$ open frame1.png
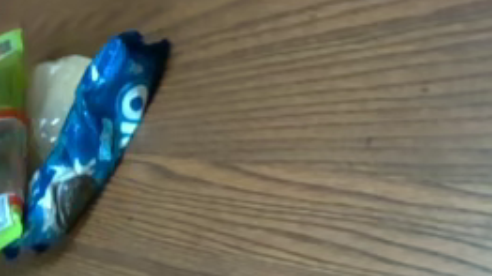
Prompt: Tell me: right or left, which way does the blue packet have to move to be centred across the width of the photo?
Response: right

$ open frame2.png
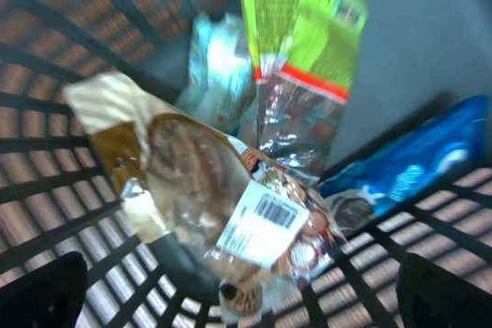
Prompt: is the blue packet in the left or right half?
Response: right

